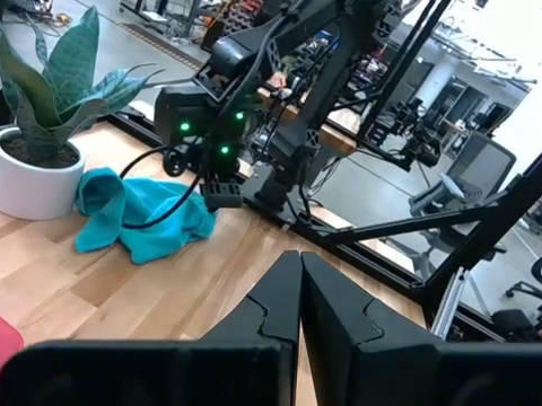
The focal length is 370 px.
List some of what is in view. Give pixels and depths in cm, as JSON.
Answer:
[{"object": "pot", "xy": [27, 175], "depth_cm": 40.6}]

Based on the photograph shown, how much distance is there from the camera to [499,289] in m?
3.229

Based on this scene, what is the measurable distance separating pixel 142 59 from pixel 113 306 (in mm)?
4129

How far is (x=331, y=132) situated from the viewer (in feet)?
5.168

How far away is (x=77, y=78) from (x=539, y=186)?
26.96 inches

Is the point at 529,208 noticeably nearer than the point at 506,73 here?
Yes

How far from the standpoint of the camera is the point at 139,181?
1.862ft

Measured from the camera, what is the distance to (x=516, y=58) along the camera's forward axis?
12.317 feet

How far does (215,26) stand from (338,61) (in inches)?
217.59

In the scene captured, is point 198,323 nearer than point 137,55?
Yes

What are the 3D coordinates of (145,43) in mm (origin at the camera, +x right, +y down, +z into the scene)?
(-1561, -1981, 4530)

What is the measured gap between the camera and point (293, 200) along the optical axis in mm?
742

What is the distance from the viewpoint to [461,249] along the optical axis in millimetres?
657

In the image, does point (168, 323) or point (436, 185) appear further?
point (436, 185)

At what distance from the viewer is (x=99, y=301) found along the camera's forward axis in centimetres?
39.2

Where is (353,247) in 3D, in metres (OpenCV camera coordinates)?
(0.167, 0.090, 0.737)

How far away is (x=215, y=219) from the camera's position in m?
0.606

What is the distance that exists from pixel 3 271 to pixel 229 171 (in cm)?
28.1
